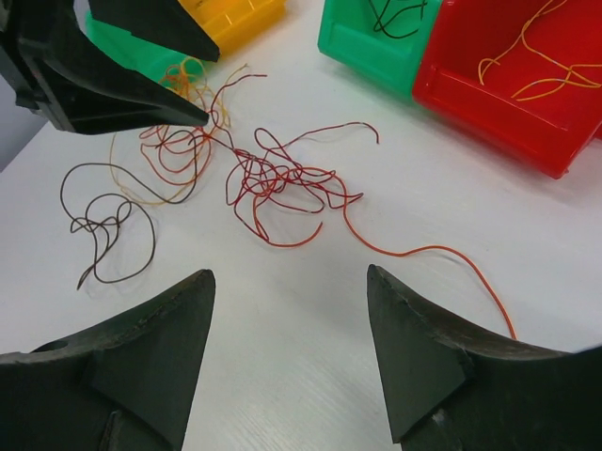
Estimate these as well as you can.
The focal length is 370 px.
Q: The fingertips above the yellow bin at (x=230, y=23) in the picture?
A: No
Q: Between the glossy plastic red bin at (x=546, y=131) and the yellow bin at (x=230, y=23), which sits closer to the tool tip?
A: The glossy plastic red bin
